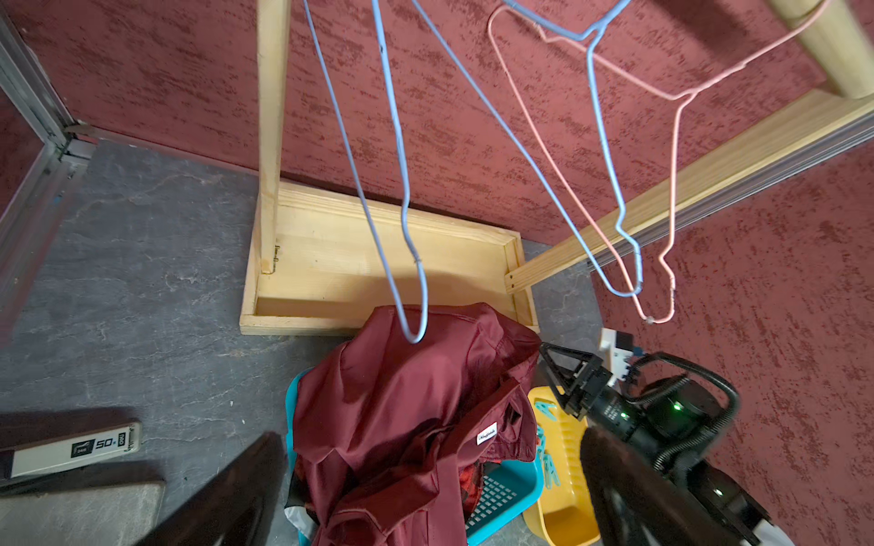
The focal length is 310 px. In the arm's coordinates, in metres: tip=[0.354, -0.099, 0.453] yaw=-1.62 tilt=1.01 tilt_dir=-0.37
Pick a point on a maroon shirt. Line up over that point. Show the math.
Maroon shirt: at (405, 412)
Going straight down, the gripper lands at: (312, 439)
Gap right in the image ≈ 0.104 m
Gap up in the image ≈ 0.027 m
Image right, in the arm's axes = (cos(yaw), sin(yaw)) = (cos(-1.62), sin(-1.62)) = (-0.049, -0.999)
Image up, in the arm's axes = (-sin(yaw), cos(yaw)) = (0.999, -0.049)
Move = gap right × image right + gap up × image up = 0.104 × (-0.049, -0.999) + 0.027 × (0.999, -0.049) = (0.022, -0.105) m
Target = tip + move = (0.354, -0.099) + (0.022, -0.105) = (0.376, -0.204) m
Length of the move = √(0.022² + (-0.105)²) = 0.107 m
Lined up to begin with (within 0.02 m)? 0.107 ≥ 0.02, so no
